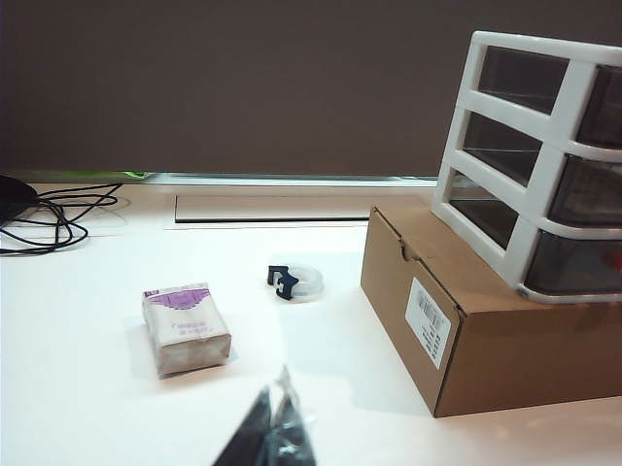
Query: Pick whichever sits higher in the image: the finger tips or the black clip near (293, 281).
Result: the black clip near (293, 281)
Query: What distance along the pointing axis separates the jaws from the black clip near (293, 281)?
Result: 28.9 cm
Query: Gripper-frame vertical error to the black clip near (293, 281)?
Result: down 16.9 cm
